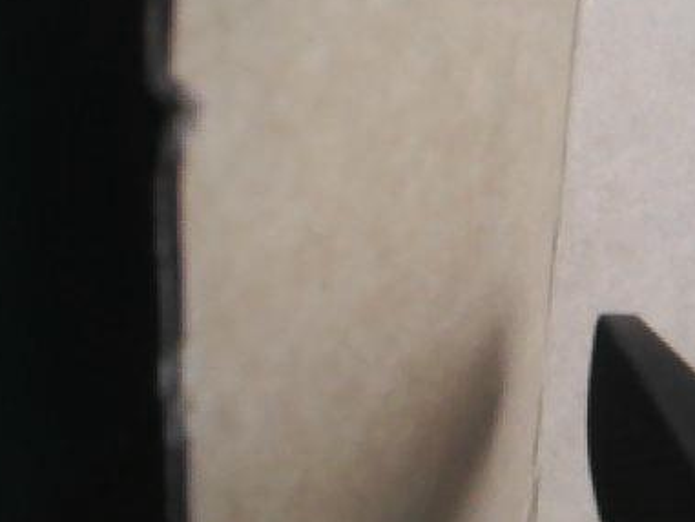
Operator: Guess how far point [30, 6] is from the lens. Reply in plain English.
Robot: Measured from the camera, point [30, 6] is 8.7 cm away.
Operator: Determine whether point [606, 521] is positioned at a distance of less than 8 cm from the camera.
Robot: No.
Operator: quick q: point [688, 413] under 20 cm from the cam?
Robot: Yes.
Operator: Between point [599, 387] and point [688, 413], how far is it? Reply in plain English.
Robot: Measured in 3D, the distance from point [688, 413] to point [599, 387] is 2.2 cm.
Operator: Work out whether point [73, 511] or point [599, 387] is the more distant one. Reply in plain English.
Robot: As for point [73, 511] and point [599, 387], the farther away is point [599, 387].
